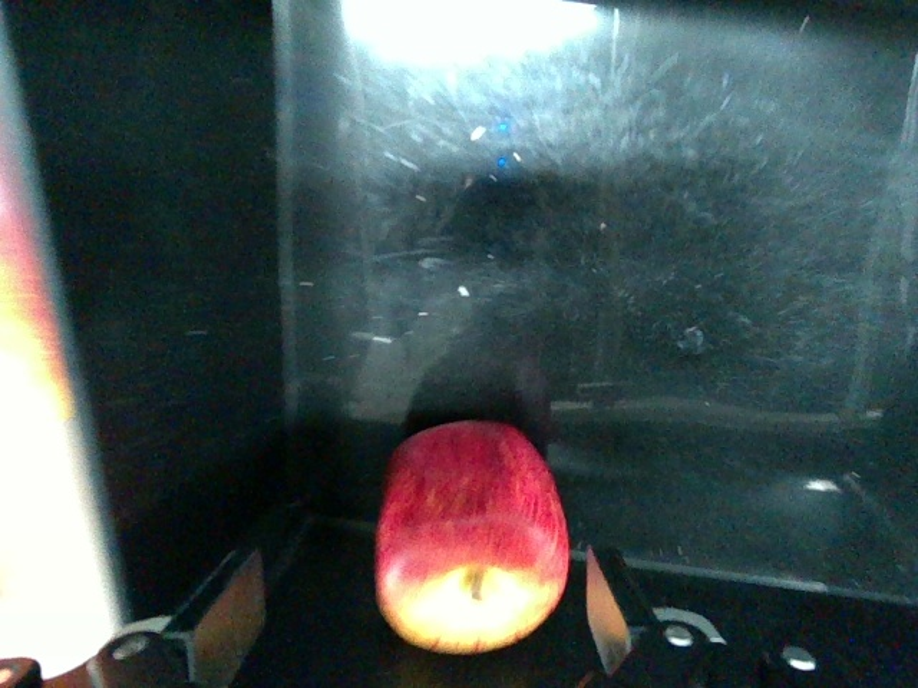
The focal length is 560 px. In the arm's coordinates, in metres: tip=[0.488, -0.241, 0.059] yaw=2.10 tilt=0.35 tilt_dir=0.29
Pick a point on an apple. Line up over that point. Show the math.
Apple: pixel (474, 545)
Where the gripper would land: (432, 541)
Offset right in the picture ≈ 0.013 m
Offset up in the picture ≈ 0.000 m
Picture right, in the arm's axes = (cos(yaw), sin(yaw)) = (cos(2.10), sin(2.10)) = (-0.505, 0.863)
Picture up, in the arm's axes = (-sin(yaw), cos(yaw)) = (-0.863, -0.505)
Move = offset right × picture right + offset up × picture up = 0.013 × (-0.505, 0.863) + 0.000 × (-0.863, -0.505) = (-0.007, 0.011) m
Goal = tip + move = (0.488, -0.241) + (-0.007, 0.011) = (0.481, -0.230) m
Distance to move = √((-0.007)² + 0.011²) = 0.013 m
Lined up to begin with (within 0.02 m)? 0.013 < 0.02, so yes
